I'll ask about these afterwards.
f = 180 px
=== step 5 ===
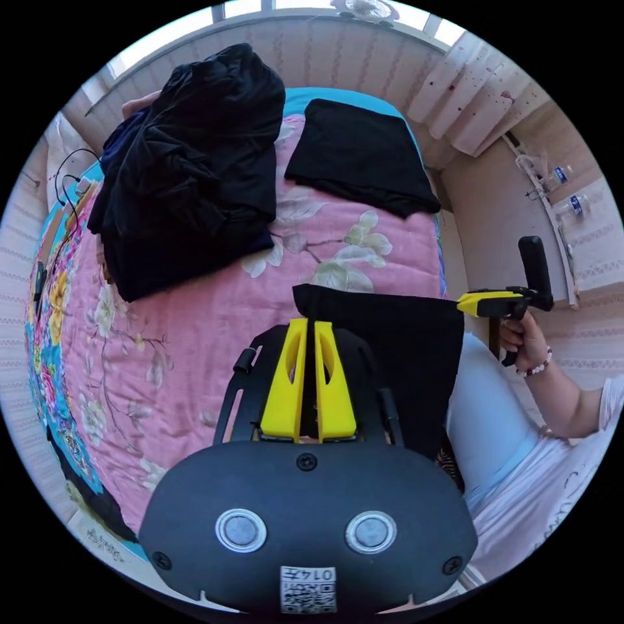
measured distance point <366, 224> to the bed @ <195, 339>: 11.2 in
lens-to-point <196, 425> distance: 7.8 in
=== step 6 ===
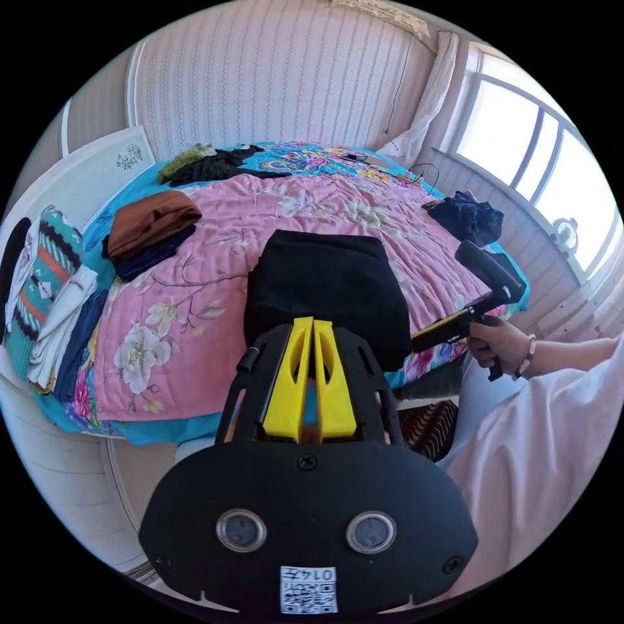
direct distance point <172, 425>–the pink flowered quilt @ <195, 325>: 7.2 in
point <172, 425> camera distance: 8.7 in
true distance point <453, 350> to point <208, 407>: 22.4 in
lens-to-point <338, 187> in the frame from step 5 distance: 9.2 in
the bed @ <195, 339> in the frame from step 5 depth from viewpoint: 8.3 in
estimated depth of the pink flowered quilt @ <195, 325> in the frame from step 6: 11.1 in
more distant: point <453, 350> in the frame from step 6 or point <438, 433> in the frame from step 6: Point <453, 350> in the frame from step 6
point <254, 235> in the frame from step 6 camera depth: 16.5 in
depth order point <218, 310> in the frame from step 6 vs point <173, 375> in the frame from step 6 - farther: Point <218, 310> in the frame from step 6
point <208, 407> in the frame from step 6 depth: 9.4 in
